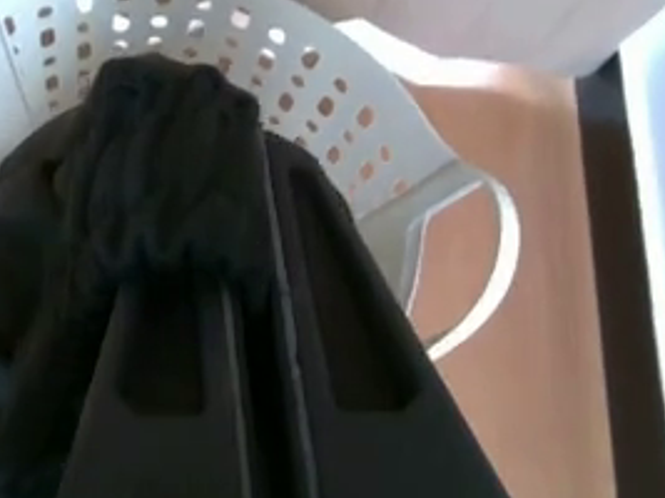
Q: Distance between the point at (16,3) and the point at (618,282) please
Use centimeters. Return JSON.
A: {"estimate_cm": 72.4}
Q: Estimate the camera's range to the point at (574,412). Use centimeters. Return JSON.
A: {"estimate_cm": 96.7}
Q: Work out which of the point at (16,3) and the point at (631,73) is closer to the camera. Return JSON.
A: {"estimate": "point at (16,3)"}
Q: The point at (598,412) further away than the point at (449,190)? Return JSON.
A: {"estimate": true}
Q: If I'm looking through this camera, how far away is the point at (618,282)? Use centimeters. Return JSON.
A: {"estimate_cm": 99.5}
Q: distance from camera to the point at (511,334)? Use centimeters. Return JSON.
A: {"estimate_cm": 98.0}
